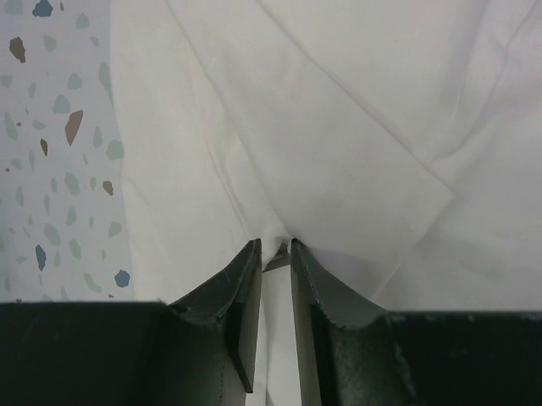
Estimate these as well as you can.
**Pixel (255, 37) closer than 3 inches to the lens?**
No.

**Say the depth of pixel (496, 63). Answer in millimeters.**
131 millimeters.

